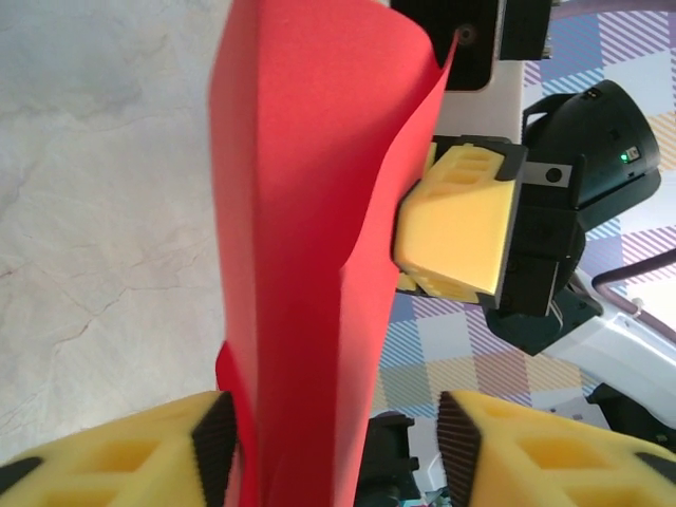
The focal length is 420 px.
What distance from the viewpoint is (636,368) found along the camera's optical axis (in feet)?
1.014

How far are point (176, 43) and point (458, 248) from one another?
0.424 m

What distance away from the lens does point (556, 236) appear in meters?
0.167

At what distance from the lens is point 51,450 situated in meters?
0.065

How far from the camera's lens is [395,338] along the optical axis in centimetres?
76.1

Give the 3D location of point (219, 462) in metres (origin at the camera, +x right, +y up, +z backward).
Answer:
(-0.023, -0.042, -0.083)

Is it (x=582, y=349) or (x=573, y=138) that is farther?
(x=582, y=349)

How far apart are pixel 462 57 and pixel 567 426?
14.0 cm

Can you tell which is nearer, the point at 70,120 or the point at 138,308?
the point at 70,120

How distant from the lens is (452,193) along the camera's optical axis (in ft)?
0.362

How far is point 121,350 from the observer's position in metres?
0.272

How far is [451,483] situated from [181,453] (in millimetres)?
55

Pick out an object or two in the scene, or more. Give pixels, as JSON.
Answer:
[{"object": "sheet", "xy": [307, 211]}]

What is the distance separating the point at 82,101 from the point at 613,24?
676 millimetres

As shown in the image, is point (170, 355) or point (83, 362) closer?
point (83, 362)

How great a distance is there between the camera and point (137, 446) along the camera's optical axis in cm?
6.9

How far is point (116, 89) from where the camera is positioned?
31.5 centimetres

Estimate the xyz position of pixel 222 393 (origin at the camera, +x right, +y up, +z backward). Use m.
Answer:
(-0.023, -0.029, -0.086)
